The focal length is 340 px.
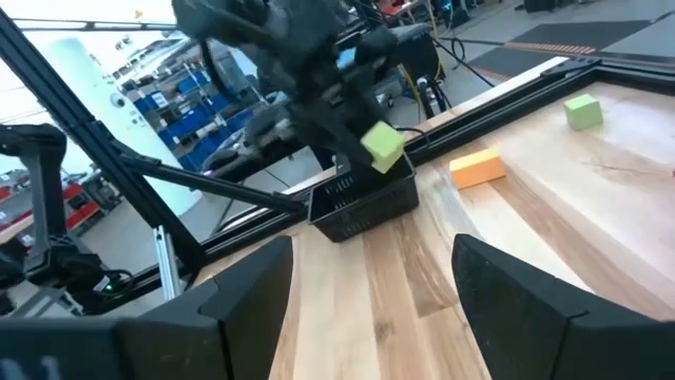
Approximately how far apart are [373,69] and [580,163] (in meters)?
0.25

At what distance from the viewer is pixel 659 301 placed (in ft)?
0.73

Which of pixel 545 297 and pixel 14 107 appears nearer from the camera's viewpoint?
pixel 545 297

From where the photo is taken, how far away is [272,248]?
0.09m

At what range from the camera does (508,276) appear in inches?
2.96

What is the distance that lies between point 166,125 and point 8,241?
192.6 centimetres

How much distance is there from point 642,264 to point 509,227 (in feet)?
0.36

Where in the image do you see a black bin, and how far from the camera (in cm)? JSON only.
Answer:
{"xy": [363, 203], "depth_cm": 42.3}

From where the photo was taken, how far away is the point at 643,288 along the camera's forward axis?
235 millimetres

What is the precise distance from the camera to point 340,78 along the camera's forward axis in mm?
335

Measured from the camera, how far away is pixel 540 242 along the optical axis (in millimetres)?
309

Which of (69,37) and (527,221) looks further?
(69,37)

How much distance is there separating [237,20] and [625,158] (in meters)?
0.40

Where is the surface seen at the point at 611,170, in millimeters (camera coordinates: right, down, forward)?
(271, -23, 340)

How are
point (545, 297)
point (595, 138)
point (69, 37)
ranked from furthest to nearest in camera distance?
point (69, 37) > point (595, 138) > point (545, 297)

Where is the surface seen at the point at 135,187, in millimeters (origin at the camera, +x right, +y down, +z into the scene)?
(-337, -9, 550)

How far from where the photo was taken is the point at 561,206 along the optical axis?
33.2 cm

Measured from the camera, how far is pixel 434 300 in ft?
1.03
